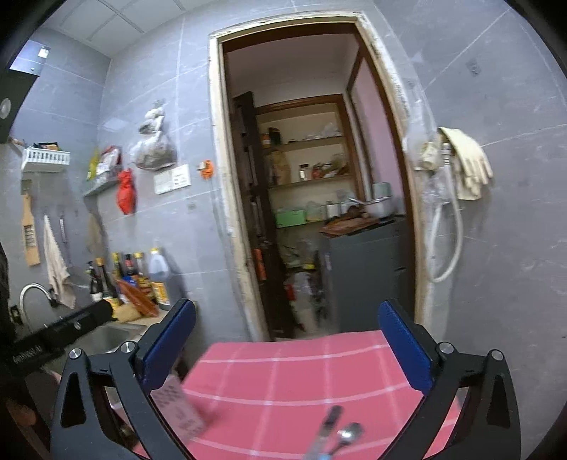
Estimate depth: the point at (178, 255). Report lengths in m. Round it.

0.81 m.

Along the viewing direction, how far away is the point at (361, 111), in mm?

1492 mm.

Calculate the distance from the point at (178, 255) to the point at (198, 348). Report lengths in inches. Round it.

17 in.

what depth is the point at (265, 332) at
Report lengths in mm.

870 mm.

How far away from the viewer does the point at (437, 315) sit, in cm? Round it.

73 cm.

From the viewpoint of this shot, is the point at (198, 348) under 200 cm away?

Yes.

